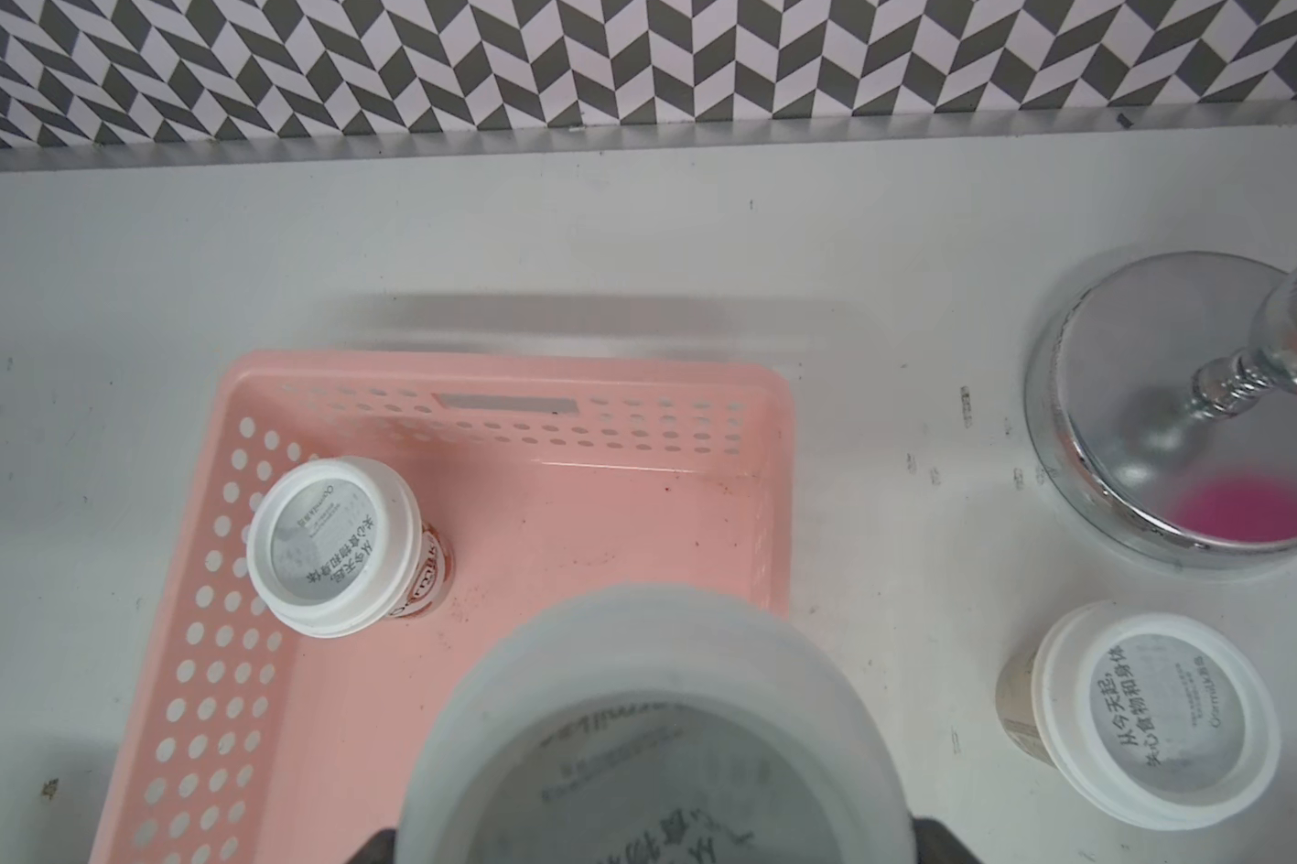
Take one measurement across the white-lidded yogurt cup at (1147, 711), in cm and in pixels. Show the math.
True size ≈ 7.2 cm
Edges: (1084, 796), (1210, 629)
Size in pixels = √((1210 − 1084)² + (796 − 629)²) = 209 px
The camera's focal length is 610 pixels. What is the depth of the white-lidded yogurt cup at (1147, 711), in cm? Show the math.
Depth = focal length × true size / size in pixels = 610 × 7.2 / 209 = 21.0 cm
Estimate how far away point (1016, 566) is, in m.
0.301
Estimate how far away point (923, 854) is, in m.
0.080
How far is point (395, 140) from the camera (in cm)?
40.5
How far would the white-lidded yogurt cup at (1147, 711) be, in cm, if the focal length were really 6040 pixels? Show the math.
Depth = focal length × true size / size in pixels = 6040 × 7.2 / 209 = 208.1 cm
